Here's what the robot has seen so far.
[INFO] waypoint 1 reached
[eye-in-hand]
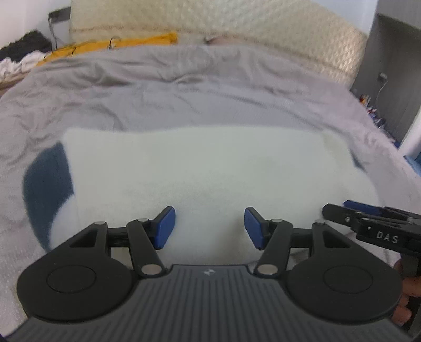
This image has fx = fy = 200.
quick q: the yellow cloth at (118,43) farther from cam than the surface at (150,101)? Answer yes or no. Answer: yes
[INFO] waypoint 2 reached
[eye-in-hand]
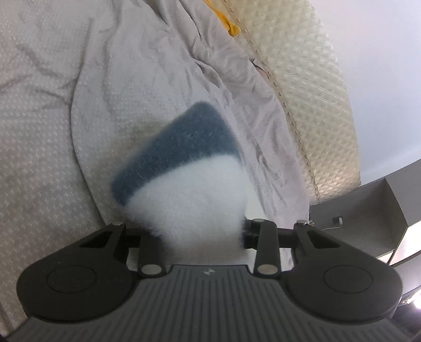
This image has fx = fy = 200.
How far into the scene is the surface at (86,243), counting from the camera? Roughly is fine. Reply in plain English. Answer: Close to 72mm.
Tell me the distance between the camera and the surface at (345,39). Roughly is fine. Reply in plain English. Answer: Roughly 688mm.
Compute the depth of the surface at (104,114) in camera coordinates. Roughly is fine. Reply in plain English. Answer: 175mm.
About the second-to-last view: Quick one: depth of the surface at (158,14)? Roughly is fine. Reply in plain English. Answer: Looks like 733mm.
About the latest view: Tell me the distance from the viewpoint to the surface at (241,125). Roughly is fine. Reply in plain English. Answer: Close to 564mm.
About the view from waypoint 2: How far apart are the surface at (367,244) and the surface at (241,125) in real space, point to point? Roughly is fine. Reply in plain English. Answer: Roughly 1478mm.
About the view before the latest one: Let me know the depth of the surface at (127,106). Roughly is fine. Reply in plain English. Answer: Maybe 433mm.
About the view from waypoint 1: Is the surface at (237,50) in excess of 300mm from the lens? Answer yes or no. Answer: yes
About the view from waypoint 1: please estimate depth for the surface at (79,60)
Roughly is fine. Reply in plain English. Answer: It's roughly 486mm from the lens.
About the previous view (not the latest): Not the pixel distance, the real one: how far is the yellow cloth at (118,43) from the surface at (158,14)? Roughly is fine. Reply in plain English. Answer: ~247mm
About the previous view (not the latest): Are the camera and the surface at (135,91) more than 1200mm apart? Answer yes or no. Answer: no
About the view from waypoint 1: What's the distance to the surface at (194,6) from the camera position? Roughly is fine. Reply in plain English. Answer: Depth: 729mm.
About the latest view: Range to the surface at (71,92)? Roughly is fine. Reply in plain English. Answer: That's 144mm.
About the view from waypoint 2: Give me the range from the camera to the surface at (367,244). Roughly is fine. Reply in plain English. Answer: Maybe 1105mm.
